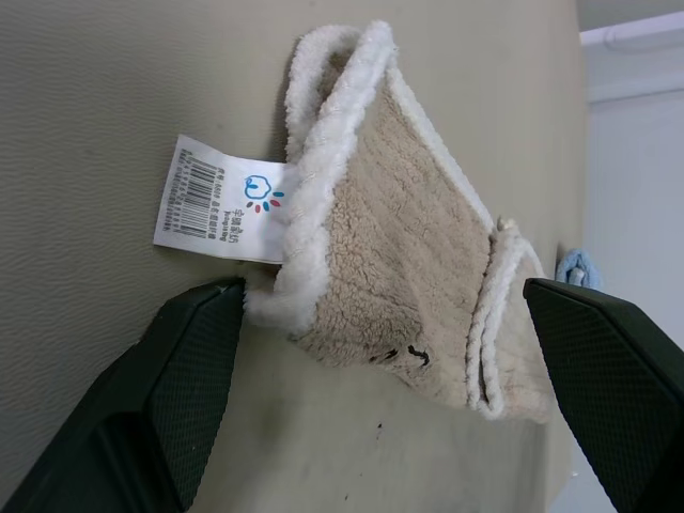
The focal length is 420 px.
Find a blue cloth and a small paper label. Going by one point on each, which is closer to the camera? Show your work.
Blue cloth: at (575, 269), depth: about 51.7 cm
Small paper label: at (224, 202), depth: about 9.8 cm
Compare the depths: 9.8 < 51.7
Closer: small paper label
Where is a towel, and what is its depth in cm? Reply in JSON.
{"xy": [414, 248], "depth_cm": 15.6}
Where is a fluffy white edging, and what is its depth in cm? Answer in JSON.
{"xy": [285, 307], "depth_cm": 8.7}
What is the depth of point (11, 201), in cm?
6.8
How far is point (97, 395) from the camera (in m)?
0.06
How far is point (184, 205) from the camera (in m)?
0.09
